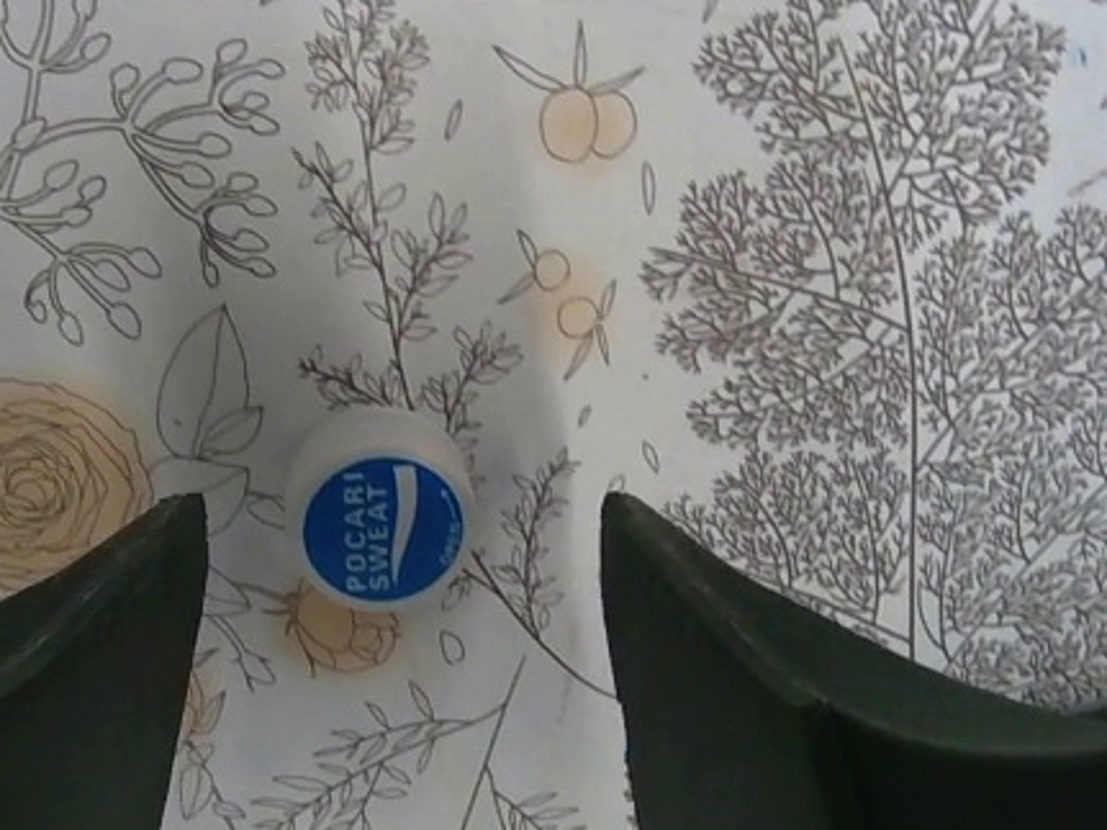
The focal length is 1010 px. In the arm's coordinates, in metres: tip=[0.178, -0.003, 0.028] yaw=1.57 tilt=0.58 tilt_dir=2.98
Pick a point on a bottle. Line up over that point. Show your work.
Bottle: at (376, 497)
Going straight down, the gripper lands at: (397, 498)
Error right in the picture ≈ -0.003 m
Error up in the picture ≈ 0.000 m
Picture right, in the arm's axes = (cos(yaw), sin(yaw)) = (cos(1.57), sin(1.57)) = (0.001, 1.000)
Picture up, in the arm's axes = (-sin(yaw), cos(yaw)) = (-1.000, 0.001)
Move = error right × picture right + error up × picture up = -0.003 × (0.001, 1.000) + 0.000 × (-1.000, 0.001) = (0.000, -0.003) m
New position = tip + move = (0.178, -0.003) + (0.000, -0.003) = (0.178, -0.006) m
Distance to move = √(0.000² + (-0.003)²) = 0.003 m
Lined up before moving (within 0.02 m)? 0.003 < 0.02, so yes
